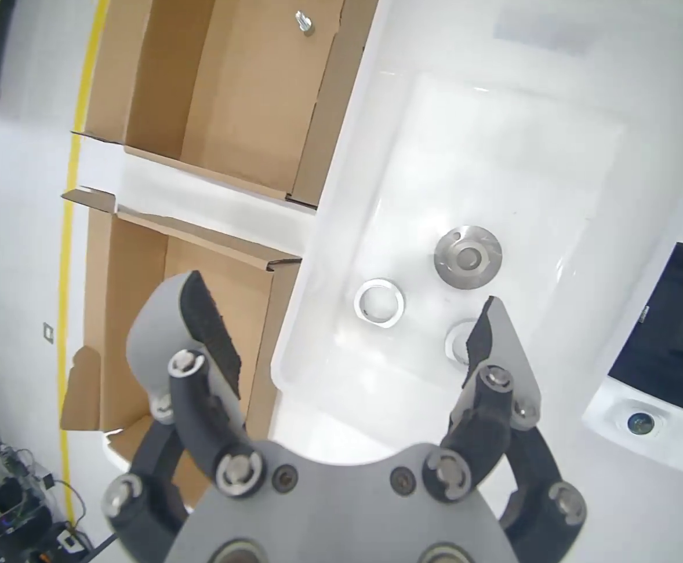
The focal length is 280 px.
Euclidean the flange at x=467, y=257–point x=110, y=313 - 41.3 cm
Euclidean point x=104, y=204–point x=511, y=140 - 46.5 cm
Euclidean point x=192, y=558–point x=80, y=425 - 49.9 cm
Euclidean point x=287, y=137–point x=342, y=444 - 34.6 cm
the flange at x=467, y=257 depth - 22.9 cm
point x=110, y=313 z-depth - 33.6 cm
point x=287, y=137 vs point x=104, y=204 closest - Point x=287, y=137
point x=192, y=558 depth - 4.6 cm
